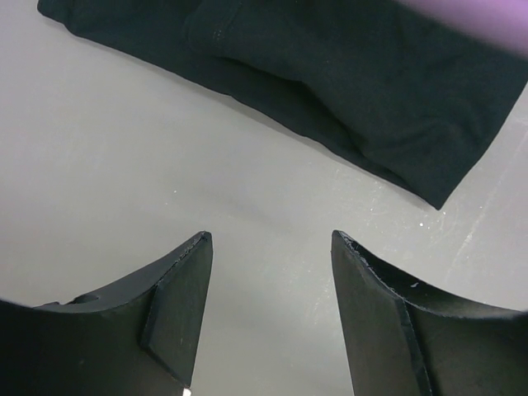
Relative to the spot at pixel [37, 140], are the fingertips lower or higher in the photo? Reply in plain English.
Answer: In the photo, the fingertips appear lower than the spot at pixel [37, 140].
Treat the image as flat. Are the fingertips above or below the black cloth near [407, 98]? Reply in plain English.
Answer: The fingertips appear below the black cloth near [407, 98] in the image.
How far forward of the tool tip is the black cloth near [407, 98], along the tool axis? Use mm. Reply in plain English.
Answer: About 147 millimetres along the axis.
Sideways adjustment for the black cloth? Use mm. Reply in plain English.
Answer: Approximately 110 millimetres to the right.
